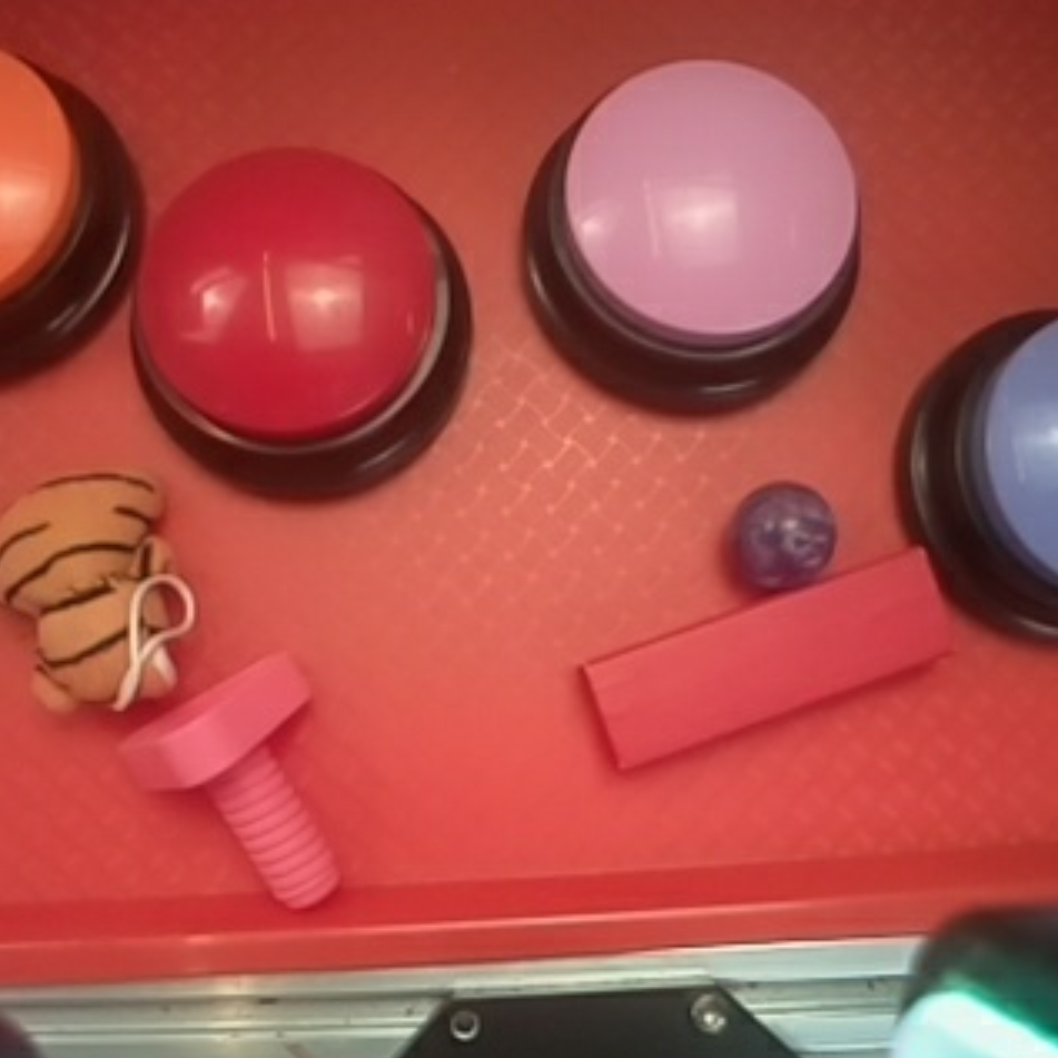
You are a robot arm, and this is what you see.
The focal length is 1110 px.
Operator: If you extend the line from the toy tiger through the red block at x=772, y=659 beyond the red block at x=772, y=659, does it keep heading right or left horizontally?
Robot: Right.
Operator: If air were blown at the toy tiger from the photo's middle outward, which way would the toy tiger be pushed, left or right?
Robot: Left.
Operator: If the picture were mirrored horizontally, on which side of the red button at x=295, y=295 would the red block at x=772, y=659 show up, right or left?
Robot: Left.
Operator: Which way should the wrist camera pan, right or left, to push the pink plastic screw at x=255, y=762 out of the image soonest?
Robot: Right.
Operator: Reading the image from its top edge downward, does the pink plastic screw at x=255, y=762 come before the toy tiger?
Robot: No.
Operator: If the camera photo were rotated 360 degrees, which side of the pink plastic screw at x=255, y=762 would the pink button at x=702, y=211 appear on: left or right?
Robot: Right.
